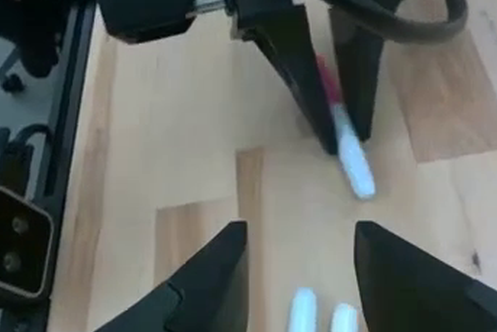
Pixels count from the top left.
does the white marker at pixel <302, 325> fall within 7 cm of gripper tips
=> no
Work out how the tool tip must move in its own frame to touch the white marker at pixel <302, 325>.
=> right by 0.8 cm, down by 7.5 cm, forward by 5.9 cm
